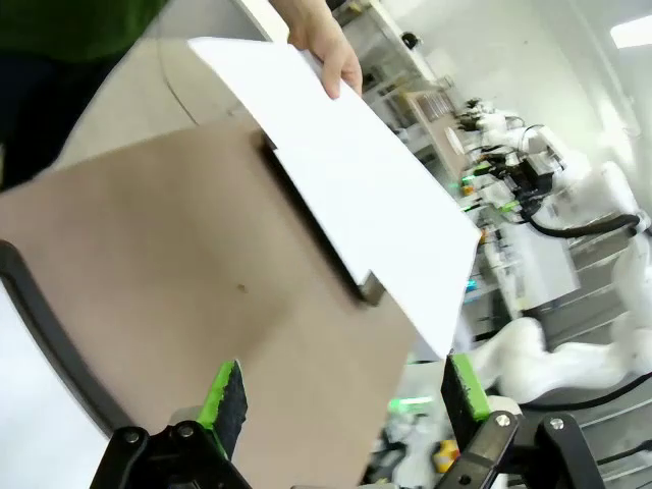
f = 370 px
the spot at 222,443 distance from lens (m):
0.097
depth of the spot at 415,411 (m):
0.900
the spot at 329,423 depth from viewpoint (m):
0.510
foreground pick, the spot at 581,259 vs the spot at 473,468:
spot at 473,468
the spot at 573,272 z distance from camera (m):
2.278
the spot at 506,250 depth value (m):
2.571
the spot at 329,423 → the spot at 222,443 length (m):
0.462
